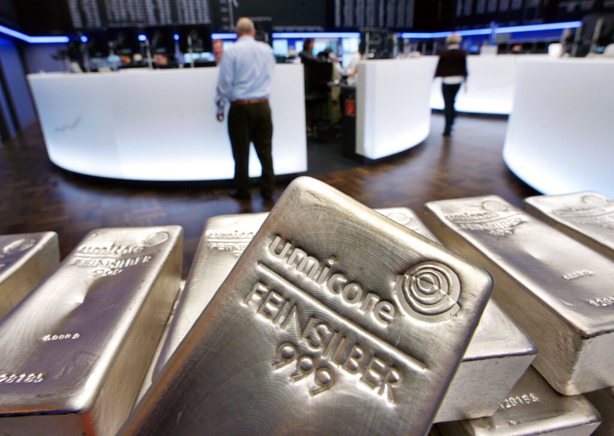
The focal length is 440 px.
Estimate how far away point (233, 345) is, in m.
1.049
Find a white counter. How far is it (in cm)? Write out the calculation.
Location: (157, 123)
Opposite edges: (40, 118), (303, 130)
Apparent size = √((303 - 40)² + (130 - 118)²) = 263 px
Actual size ≈ 291.7 cm
Distance from the camera = focal length × actual size / apparent size = 440 × 291.7 / 263 = 488.0 cm
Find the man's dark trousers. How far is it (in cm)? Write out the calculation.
Location: (254, 133)
Opposite edges: (248, 103), (264, 196)
Apparent size = √((264 - 248)² + (196 - 103)²) = 94 px
Actual size ≈ 93.0 cm
Distance from the camera = focal length × actual size / apparent size = 440 × 93.0 / 94 = 435.3 cm
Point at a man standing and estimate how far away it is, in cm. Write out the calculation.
Location: (247, 106)
Opposite edges: (242, 18), (250, 197)
Apparent size = √((250 - 242)² + (197 - 18)²) = 179 px
Actual size ≈ 170.7 cm
Distance from the camera = focal length × actual size / apparent size = 440 × 170.7 / 179 = 419.6 cm
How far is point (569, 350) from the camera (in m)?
1.306
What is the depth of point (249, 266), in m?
1.094
